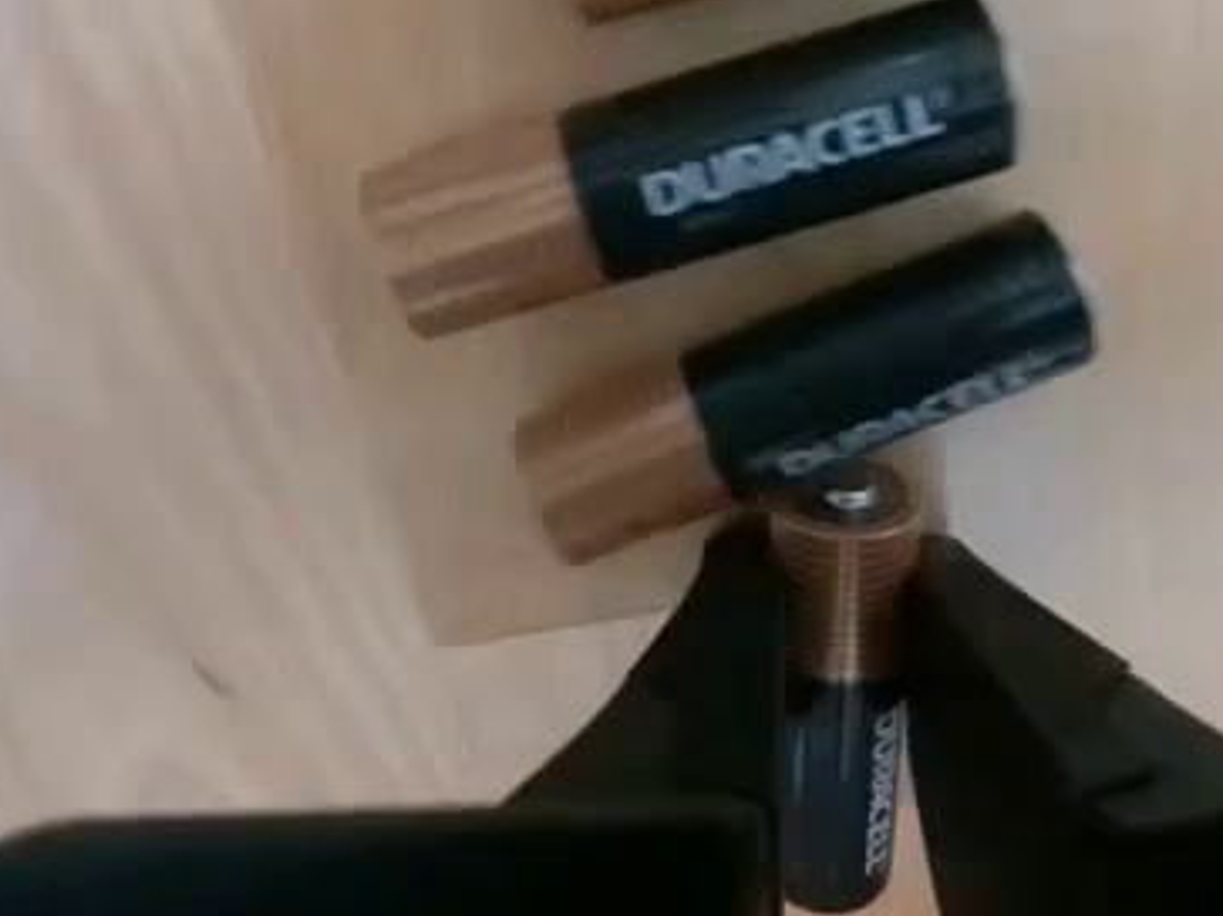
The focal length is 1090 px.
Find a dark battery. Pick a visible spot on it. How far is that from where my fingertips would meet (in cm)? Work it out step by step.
Where the fingertips would meet: at (840, 583), depth: about 10.9 cm
Dark battery: at (712, 426), depth: about 7.8 cm
Forward = object depth - fingertip depth = 7.8 - 10.9 = -3.1 cm
Right of the fingertips: about -1.2 cm
Down from the fingertips: about -1.7 cm
Straight-line distance = sqrt(forward^2 + right^2 + down^2) = sqrt((-3.1)^2 + (-1.2)^2 + (-1.7)^2) = 3.7 cm
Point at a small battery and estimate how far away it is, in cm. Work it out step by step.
Pixel: (547, 207)
Edges: (381, 255), (1005, 72)
Apparent span = sqrt((1005 - 381)^2 + (255 - 72)^2) = 650 px
Actual span: about 4.2 cm
Depth = focal length * actual span / apparent span = 1090 * 4.2 / 650 = 7.0 cm
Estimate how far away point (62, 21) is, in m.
0.065
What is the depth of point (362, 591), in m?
0.086
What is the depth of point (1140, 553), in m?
0.094
